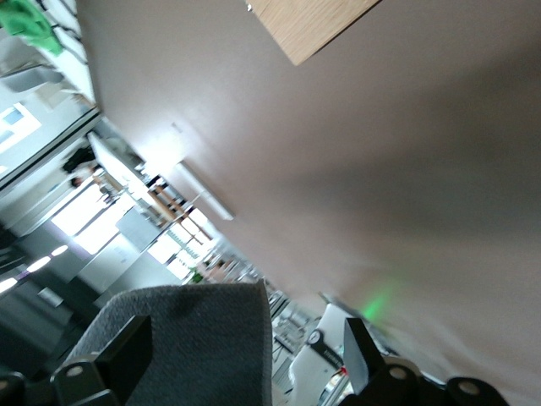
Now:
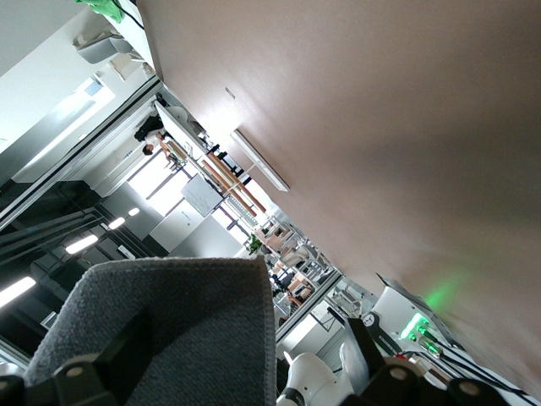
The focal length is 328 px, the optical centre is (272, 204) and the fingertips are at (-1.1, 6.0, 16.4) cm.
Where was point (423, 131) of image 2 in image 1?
[349, 162]
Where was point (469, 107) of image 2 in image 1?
[383, 144]
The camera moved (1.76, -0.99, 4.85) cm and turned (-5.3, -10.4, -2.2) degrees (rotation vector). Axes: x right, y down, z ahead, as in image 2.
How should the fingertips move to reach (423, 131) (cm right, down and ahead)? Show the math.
In image 1: (349, 162)
Lens distortion: small
With the camera's turn undone = (349, 162) rotated by (5.3, 10.4, 2.2) degrees = (420, 131)
Shift in x = 420 - 423 = -3 px, too small to triangulate
Depth by eye ≈ 31.3 cm
Right of the camera = (x - centre x) × depth / focal length = (423 - 272) × 31.3 / 328 = 14.4 cm
Down from the camera = (y - centre y) × depth / focal length = (131 - 204) × 31.3 / 328 = -7.0 cm
Offset = (right, down, depth) - fingertips = (14.4, -7.0, 31.3) - (-1.1, 6.0, 16.4) = (15.5, -13.0, 14.9) cm
Would closing now pinch that exact spot? no
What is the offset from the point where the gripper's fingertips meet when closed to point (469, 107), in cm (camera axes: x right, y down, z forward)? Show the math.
In image 1: (383, 144)
Lens distortion: small, but there's too little parallax to triangulate reliably
Depth by eye ≈ 24.8 cm
Right of the camera ≈ 15.1 cm
Down from the camera ≈ -7.4 cm
Offset = (right, down, depth) - fingertips = (15.1, -7.4, 24.8) - (-1.1, 6.0, 16.4) = (16.2, -13.4, 8.4) cm
Would closing now pinch that exact spot? no
